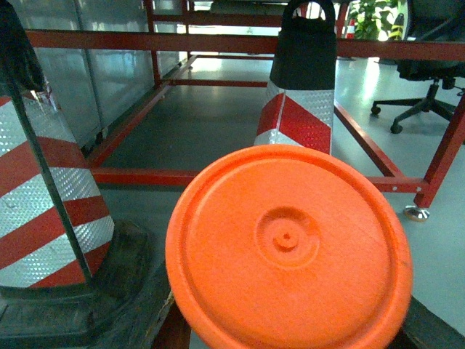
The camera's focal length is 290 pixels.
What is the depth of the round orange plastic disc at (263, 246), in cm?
6.1
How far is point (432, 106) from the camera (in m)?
1.76
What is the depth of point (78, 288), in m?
0.64
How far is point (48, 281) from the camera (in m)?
0.61
